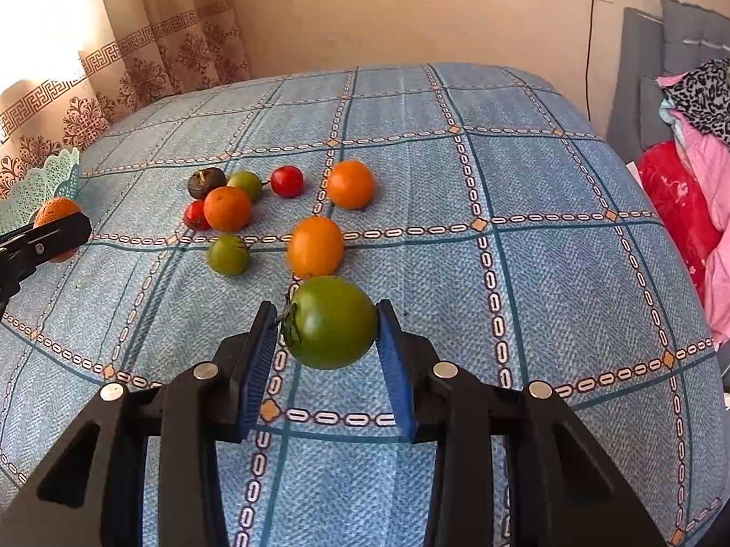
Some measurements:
**Question:** In a depth map where nearer surfaces are rendered brighter, which of the green fruit at (329,322) or the orange at (315,248) would appear brighter?
**Answer:** the green fruit

**Question:** Under the rule 'ignore the dark round fruit at (204,180) unless it is the farther of it and the green fruit at (329,322) from the lens', is the dark round fruit at (204,180) ignored?
**Answer:** no

**Question:** If the arm swaps the places of the green fruit at (329,322) and the dark round fruit at (204,180), which way does the dark round fruit at (204,180) travel in the image, left or right?
**Answer:** right

**Question:** Suppose someone exchanges the positions of the dark round fruit at (204,180) and the green fruit at (329,322); where would the dark round fruit at (204,180) sit relative to the green fruit at (329,322) in the photo, right or left?
**Answer:** right

